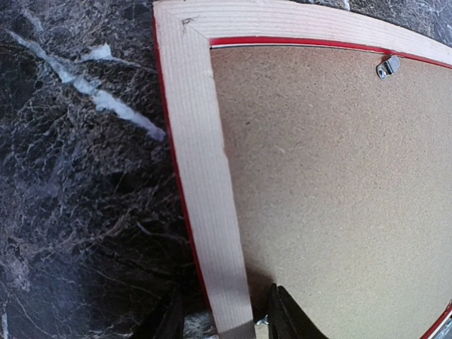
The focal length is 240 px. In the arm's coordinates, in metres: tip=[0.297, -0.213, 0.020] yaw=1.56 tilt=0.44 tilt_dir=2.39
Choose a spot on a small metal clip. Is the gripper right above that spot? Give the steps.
Small metal clip: at (388, 67)
Spot straight below the gripper: (225, 298)
Error right in the image ≈ 0.090 m
Error up in the image ≈ 0.105 m
Image right, in the arm's axes = (cos(yaw), sin(yaw)) = (cos(1.56), sin(1.56)) = (0.011, 1.000)
Image up, in the arm's axes = (-sin(yaw), cos(yaw)) = (-1.000, 0.011)
Move = error right × image right + error up × image up = 0.090 × (0.011, 1.000) + 0.105 × (-1.000, 0.011) = (-0.104, 0.091) m
Target = tip + move = (0.297, -0.213) + (-0.104, 0.091) = (0.193, -0.122) m
Length of the move = √((-0.104)² + 0.091²) = 0.138 m
Lined up (within 0.02 m)? 0.138 ≥ 0.02, so no
